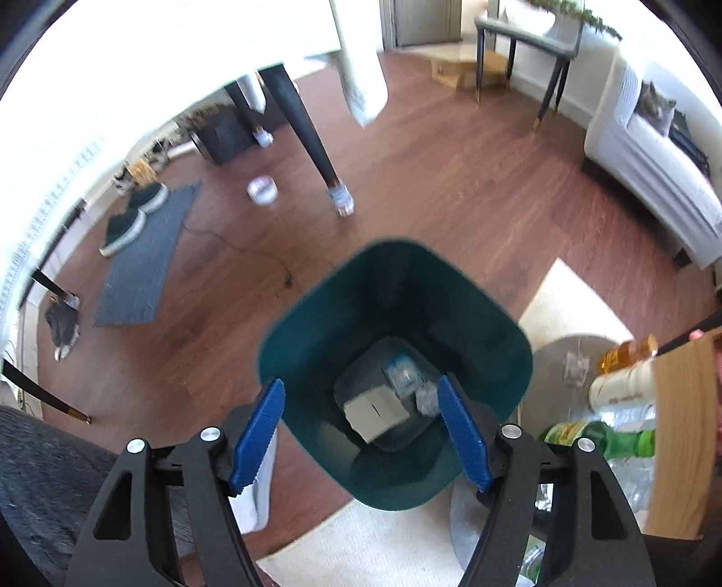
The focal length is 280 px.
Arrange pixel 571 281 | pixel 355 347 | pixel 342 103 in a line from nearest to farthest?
pixel 355 347 → pixel 571 281 → pixel 342 103

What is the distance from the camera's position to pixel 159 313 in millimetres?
631

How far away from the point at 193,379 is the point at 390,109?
3.787 feet

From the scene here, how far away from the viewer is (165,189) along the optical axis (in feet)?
2.762

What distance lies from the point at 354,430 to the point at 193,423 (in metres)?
0.383

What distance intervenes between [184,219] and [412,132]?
0.838 meters

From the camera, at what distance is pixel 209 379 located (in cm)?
54.3

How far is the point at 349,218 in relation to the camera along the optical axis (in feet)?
2.222

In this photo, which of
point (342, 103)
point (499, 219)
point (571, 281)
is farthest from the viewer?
point (342, 103)

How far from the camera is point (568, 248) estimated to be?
582 mm

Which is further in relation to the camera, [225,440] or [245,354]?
[245,354]

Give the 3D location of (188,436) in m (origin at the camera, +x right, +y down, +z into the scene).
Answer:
(-0.391, 0.301, 0.490)

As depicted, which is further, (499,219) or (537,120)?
(537,120)

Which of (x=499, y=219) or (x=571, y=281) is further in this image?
(x=499, y=219)

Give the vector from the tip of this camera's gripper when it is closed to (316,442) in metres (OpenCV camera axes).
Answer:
(-0.045, 0.104, 0.125)

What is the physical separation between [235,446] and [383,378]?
0.453 metres

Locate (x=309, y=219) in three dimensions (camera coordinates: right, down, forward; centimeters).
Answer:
(-13.1, -22.1, 69.0)

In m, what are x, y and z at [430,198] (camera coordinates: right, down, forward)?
(0.185, -0.280, 0.682)

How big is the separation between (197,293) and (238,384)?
0.283m

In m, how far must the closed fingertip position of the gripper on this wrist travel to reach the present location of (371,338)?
0.376

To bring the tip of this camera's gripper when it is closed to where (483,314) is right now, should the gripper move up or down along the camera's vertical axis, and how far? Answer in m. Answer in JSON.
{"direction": "up", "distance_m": 0.027}

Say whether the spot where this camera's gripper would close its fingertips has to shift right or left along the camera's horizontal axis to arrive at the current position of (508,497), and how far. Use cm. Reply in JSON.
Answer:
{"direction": "right", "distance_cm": 3.4}

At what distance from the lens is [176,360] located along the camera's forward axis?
57.0 cm

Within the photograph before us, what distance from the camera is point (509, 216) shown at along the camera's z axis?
639mm

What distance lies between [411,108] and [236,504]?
1.345 meters

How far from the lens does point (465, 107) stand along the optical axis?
0.902 metres

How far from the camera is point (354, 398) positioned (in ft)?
1.615
